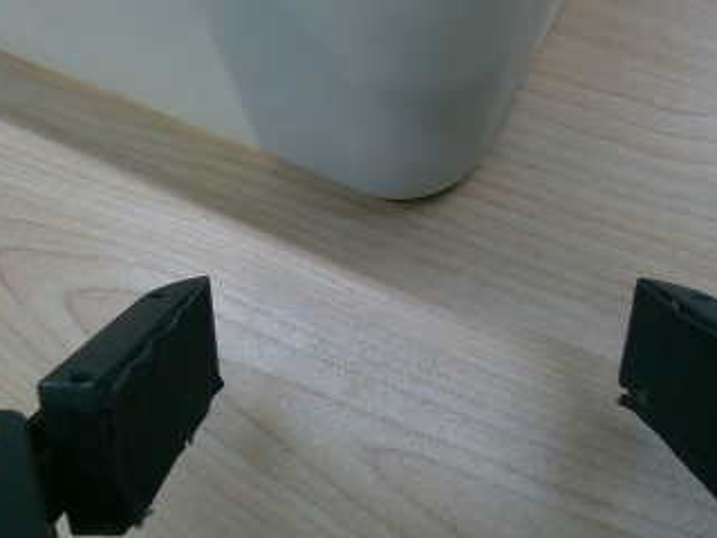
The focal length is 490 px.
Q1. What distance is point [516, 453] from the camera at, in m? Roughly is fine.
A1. 0.10 metres

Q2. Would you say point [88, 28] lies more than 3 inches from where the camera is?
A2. yes

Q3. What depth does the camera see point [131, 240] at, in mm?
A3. 137 millimetres

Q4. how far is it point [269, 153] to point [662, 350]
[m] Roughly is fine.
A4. 0.11 metres

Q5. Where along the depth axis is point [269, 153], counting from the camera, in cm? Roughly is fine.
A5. 14 centimetres

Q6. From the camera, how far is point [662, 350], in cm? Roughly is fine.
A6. 8 centimetres

